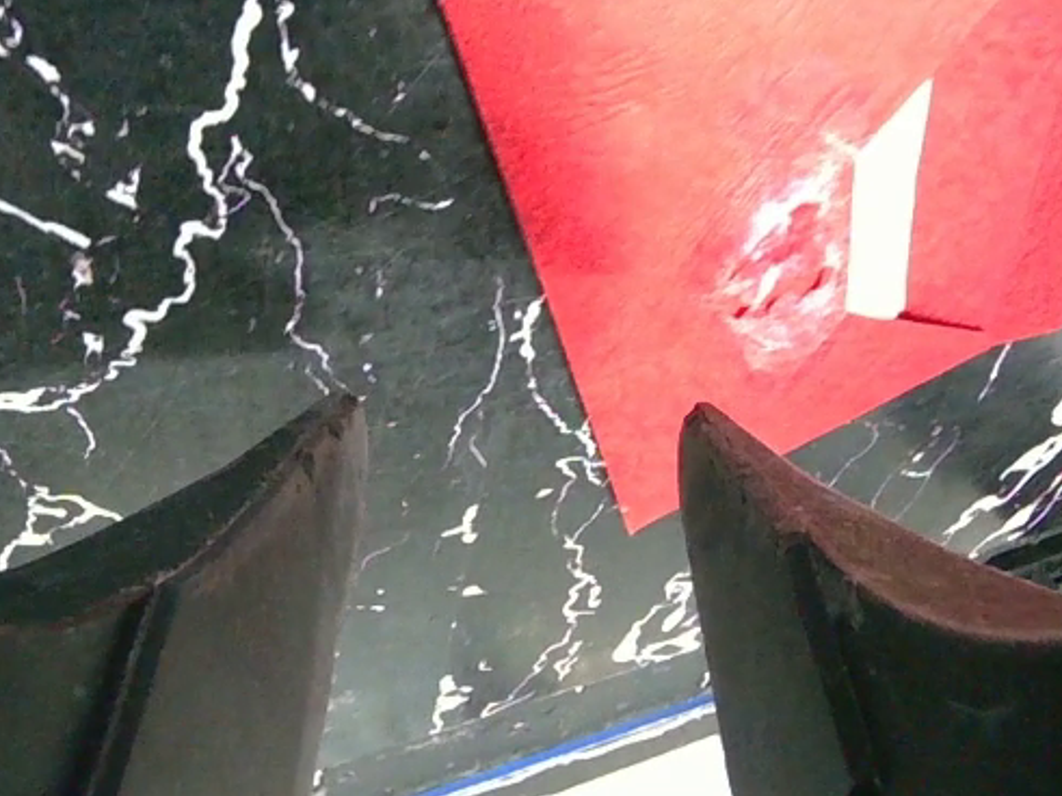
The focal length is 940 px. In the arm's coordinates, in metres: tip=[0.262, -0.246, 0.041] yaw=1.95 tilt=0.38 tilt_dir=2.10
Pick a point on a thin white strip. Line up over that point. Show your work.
Thin white strip: pixel (883, 197)
Going straight down, the gripper lands at: (466, 305)
Offset right in the picture ≈ 0.083 m
Offset up in the picture ≈ 0.005 m
Picture right, in the arm's axes = (cos(yaw), sin(yaw)) = (cos(1.95), sin(1.95)) = (-0.370, 0.929)
Picture up, in the arm's axes = (-sin(yaw), cos(yaw)) = (-0.929, -0.370)
Move = offset right × picture right + offset up × picture up = 0.083 × (-0.370, 0.929) + 0.005 × (-0.929, -0.370) = (-0.035, 0.075) m
Target = tip + move = (0.262, -0.246) + (-0.035, 0.075) = (0.227, -0.171) m
Length of the move = √((-0.035)² + 0.075²) = 0.083 m
Lined up before the move (within 0.02 m)? 0.083 ≥ 0.02, so no
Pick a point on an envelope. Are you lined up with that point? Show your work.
Envelope: pixel (952, 72)
Going straight down, the gripper lands at: (466, 305)
Offset right in the picture ≈ 0.090 m
Offset up in the picture ≈ 0.031 m
Picture right, in the arm's axes = (cos(yaw), sin(yaw)) = (cos(1.95), sin(1.95)) = (-0.370, 0.929)
Picture up, in the arm's axes = (-sin(yaw), cos(yaw)) = (-0.929, -0.370)
Move = offset right × picture right + offset up × picture up = 0.090 × (-0.370, 0.929) + 0.031 × (-0.929, -0.370) = (-0.062, 0.072) m
Target = tip + move = (0.262, -0.246) + (-0.062, 0.072) = (0.200, -0.174) m
Length of the move = √((-0.062)² + 0.072²) = 0.095 m
Lined up (within 0.02 m)? 0.095 ≥ 0.02, so no
